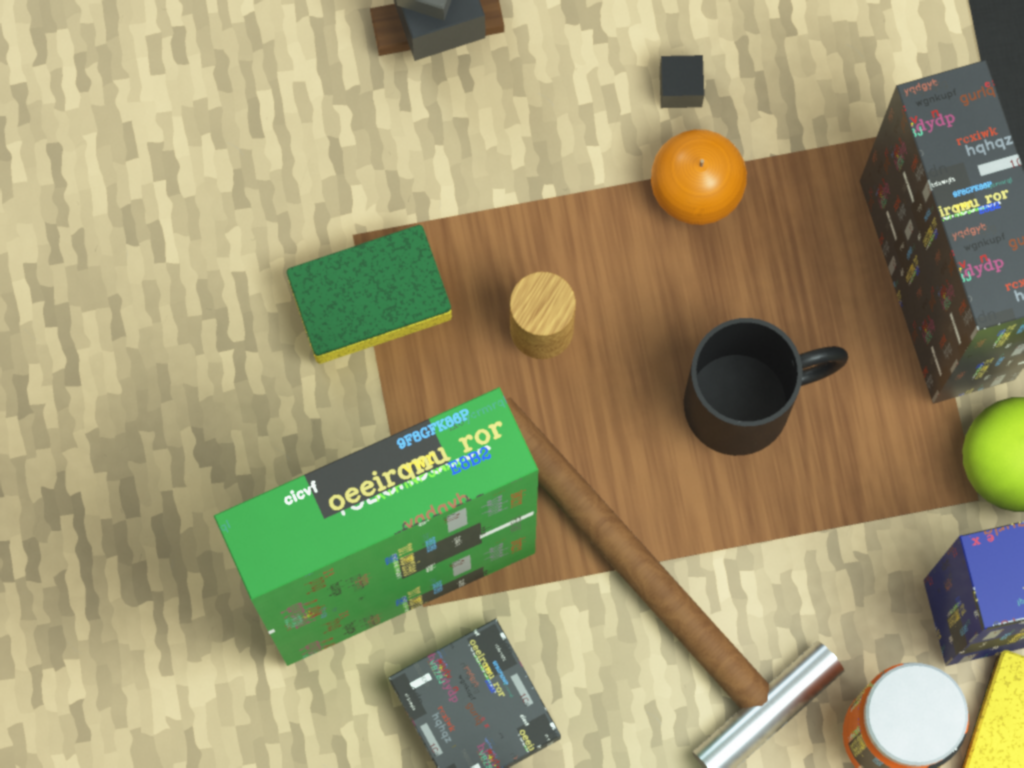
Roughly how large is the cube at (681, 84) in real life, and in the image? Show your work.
Actual size ≈ 3.5 cm
Opposite edges: (681, 56), (681, 107)
Size in the image = 107 − 56 = 51 px
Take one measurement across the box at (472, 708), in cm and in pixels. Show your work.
Actual size ≈ 8.0 cm
Opposite edges: (420, 737), (529, 678)
Size in the image = √((529 − 420)² + (737 − 678)²) = 124 px
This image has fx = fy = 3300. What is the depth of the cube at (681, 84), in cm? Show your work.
Depth = focal length × actual size ÷ size in the image = 3300 × 3.5 ÷ 51 = 226.5 cm
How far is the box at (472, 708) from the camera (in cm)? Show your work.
Depth = focal length × actual size ÷ size in the image = 3300 × 8.0 ÷ 124 = 212.9 cm
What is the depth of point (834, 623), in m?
2.175
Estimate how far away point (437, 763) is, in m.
2.129
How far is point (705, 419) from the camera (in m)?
2.129
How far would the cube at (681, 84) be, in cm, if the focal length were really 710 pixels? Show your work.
Depth = focal length × actual size ÷ size in the image = 710 × 3.5 ÷ 51 = 48.7 cm
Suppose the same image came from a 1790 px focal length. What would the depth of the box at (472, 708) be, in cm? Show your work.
Depth = focal length × actual size ÷ size in the image = 1790 × 8.0 ÷ 124 = 115.5 cm
